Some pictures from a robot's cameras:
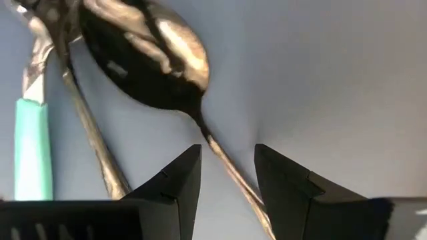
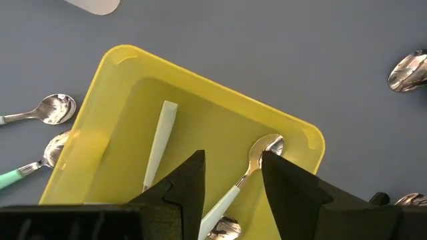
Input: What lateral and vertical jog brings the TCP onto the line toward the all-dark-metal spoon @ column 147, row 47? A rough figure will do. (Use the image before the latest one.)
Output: 4 cm left, then 5 cm up
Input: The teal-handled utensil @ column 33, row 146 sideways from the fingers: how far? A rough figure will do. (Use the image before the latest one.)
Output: 10 cm left
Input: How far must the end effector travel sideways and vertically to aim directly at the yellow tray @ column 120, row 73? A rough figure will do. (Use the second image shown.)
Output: 9 cm left, then 3 cm up
